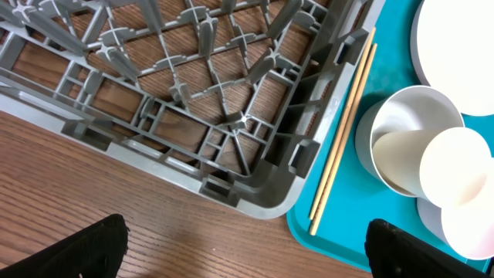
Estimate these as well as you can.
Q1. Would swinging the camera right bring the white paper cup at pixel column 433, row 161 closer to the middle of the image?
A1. yes

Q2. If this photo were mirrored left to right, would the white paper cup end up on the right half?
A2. no

